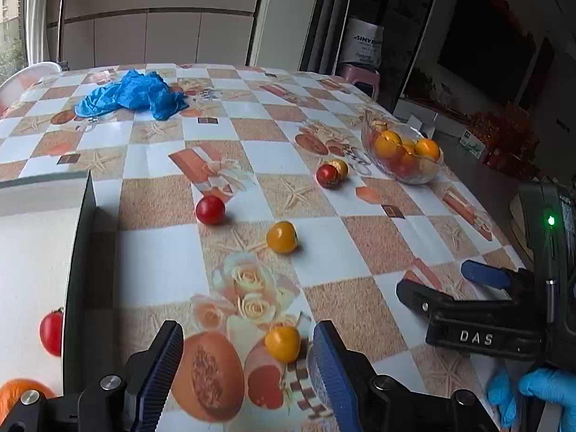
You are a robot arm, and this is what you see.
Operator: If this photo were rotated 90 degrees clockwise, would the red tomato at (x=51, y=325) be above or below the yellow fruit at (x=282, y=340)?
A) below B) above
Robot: B)
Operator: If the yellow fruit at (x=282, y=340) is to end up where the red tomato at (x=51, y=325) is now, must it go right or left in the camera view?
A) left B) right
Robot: A)
